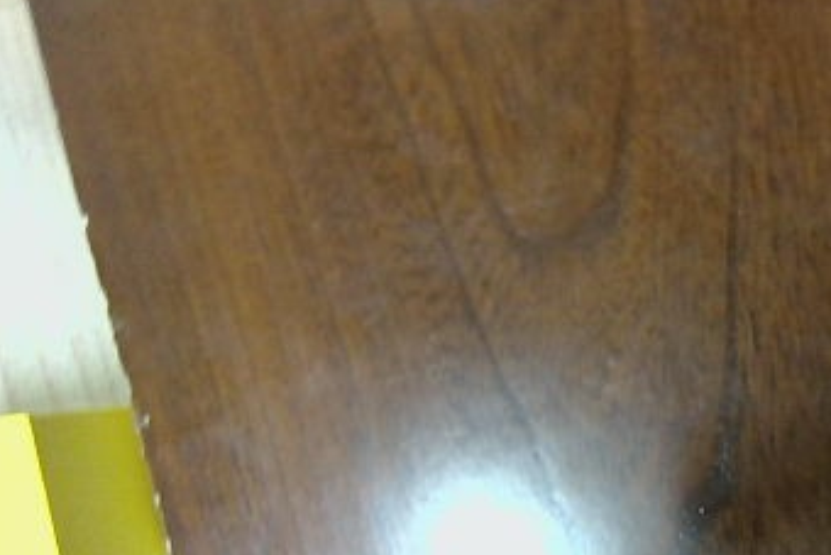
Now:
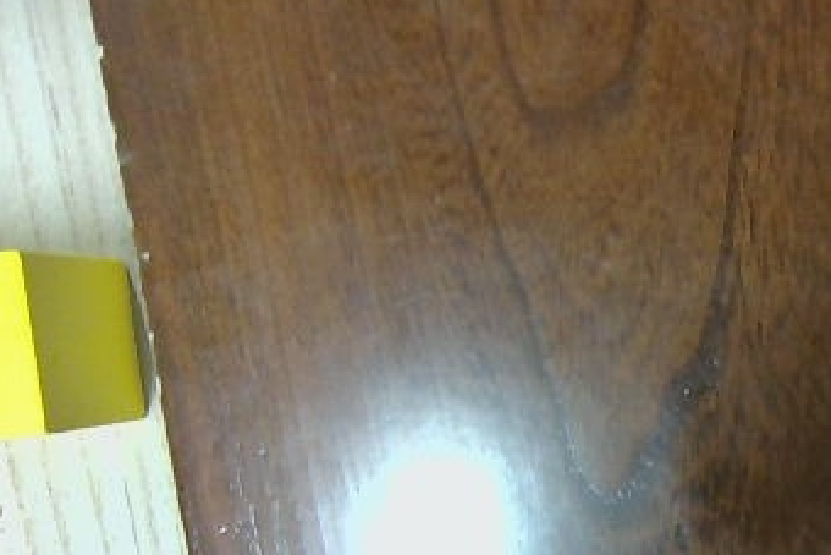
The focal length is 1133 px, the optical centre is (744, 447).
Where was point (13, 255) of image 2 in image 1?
[22, 417]
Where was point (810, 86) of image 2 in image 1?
[801, 188]
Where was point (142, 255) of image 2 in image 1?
[143, 419]
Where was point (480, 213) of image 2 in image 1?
[476, 348]
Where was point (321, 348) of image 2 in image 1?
[327, 498]
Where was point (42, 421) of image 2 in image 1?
out of view
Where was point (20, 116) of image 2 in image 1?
[24, 271]
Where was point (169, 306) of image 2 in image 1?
[173, 469]
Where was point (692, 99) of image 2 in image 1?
[682, 212]
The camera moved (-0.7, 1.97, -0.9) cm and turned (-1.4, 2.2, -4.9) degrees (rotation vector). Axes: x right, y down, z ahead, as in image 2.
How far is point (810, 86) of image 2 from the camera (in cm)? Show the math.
In image 1: (801, 188)
Lens distortion: small
Corrected for the turn = (801, 188) rotated by (1.4, -2.2, 4.9) degrees = (781, 163)
Parallax in y = 163 - 86 = 77 px
Pixels from centre = 163 - 447 = -284 px
Depth = (focal length * move down - pixels from centre * move ahead) / parallax = (1133 * 1.97 - (-284) * (-0.9)) / 77 = (2232.01 - 255.6) / 77 = 1976.41 / 77 = 25.7 cm
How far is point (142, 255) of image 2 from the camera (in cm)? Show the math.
In image 1: (143, 419)
Lens distortion: small
Corrected for the turn = (143, 419) rotated by (1.4, -2.2, 4.9) degrees = (91, 336)
Parallax in y = 336 - 255 = 81 px
Pixels from centre = 336 - 447 = -111 px
Depth = (focal length * move down - pixels from centre * move ahead) / parallax = (1133 * 1.97 - (-111) * (-0.9)) / 81 = (2232.01 - 99.9) / 81 = 2132.11 / 81 = 26.3 cm
